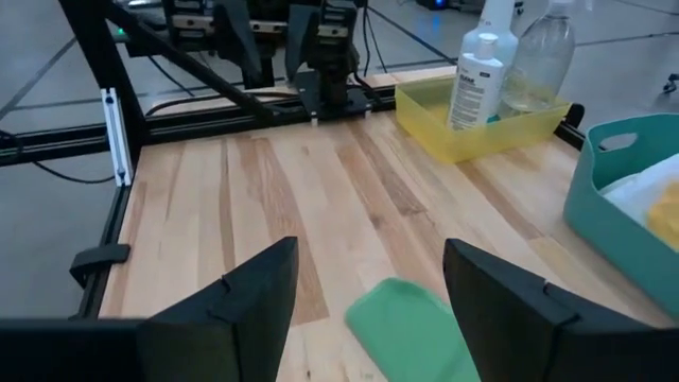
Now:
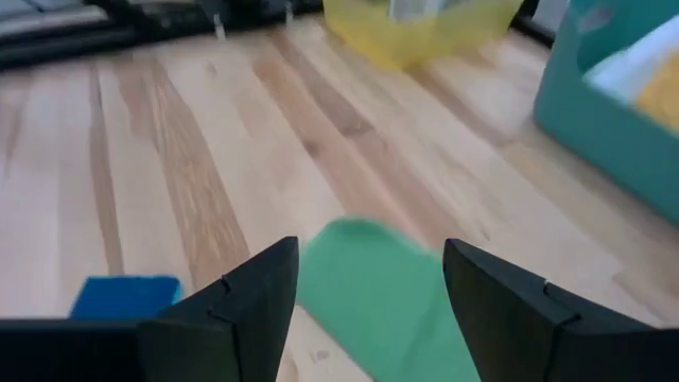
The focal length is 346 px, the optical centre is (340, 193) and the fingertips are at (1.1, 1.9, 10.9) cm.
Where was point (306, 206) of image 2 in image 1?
[367, 265]
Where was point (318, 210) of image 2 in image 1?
[376, 270]
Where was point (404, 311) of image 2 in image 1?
[433, 354]
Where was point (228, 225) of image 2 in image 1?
[310, 273]
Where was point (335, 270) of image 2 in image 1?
[384, 316]
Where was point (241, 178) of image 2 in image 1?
[321, 238]
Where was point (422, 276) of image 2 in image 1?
[449, 330]
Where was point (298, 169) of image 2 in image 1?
[363, 235]
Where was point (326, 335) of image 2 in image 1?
[373, 363]
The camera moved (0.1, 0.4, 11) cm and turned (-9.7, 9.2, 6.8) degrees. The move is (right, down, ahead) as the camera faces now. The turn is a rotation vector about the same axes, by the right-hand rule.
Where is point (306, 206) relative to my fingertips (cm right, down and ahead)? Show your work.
Same point in image 1: (367, 265)
Lens distortion: small
Without the rotation = (367, 265) rotated by (9.7, -9.2, -6.8) degrees = (316, 205)
Shift in x = 316 - 306 = 10 px
Pixels from centre = 316 - 340 = -24 px
Depth = (focal length × move right - pixels from centre × move ahead) / shift = (346 × 0.1 - (-24) × 11) / 10 = (34.6 - (-264)) / 10 = 298.6 / 10 = 29.9 cm
Right of the camera = (x - centre x) × depth / focal length = (306 - 340) × 29.9 / 346 = -2.9 cm
Down from the camera = (y - centre y) × depth / focal length = (206 - 193) × 29.9 / 346 = 1.1 cm
Offset = (right, down, depth) - fingertips = (-2.9, 1.1, 29.9) - (1.1, 1.9, 10.9) = (-4.0, -0.8, 19.0) cm
Would closing now pinch that exact spot? no
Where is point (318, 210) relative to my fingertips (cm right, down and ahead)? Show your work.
Same point in image 1: (376, 270)
Lens distortion: small
Without the rotation = (376, 270) rotated by (9.7, -9.2, -6.8) degrees = (325, 209)
Shift in x = 325 - 318 = 7 px, too small to triangulate
Depth by eye ≈ 30.3 cm
Right of the camera = (x - centre x) × depth / focal length = (318 - 340) × 30.3 / 346 = -1.9 cm
Down from the camera = (y - centre y) × depth / focal length = (210 - 193) × 30.3 / 346 = 1.5 cm
Offset = (right, down, depth) - fingertips = (-1.9, 1.5, 30.3) - (1.1, 1.9, 10.9) = (-3.0, -0.4, 19.4) cm
Would closing now pinch that exact spot? no
